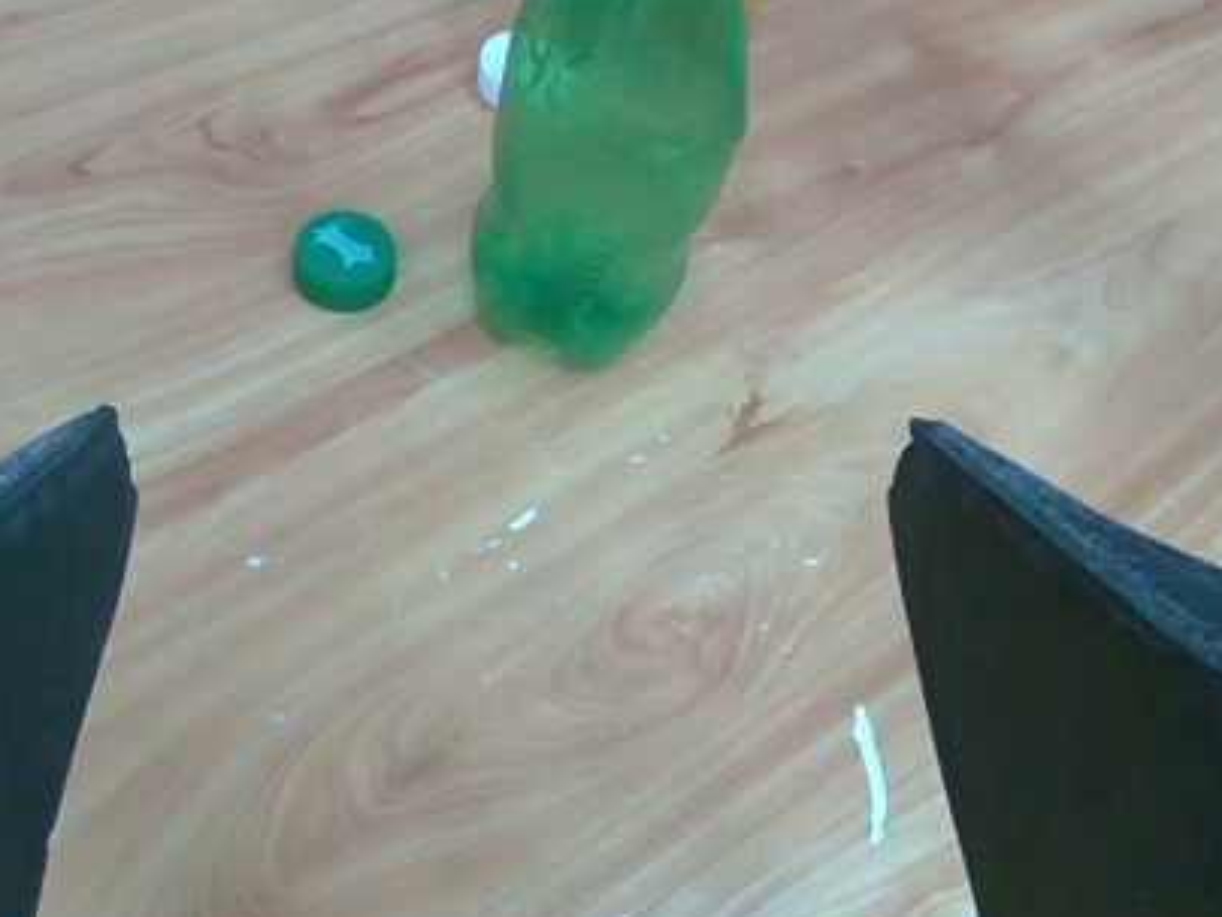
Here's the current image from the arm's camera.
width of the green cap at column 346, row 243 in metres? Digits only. 0.030
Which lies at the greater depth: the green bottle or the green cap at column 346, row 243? green cap
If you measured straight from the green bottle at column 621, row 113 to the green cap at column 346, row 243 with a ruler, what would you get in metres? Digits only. 0.111
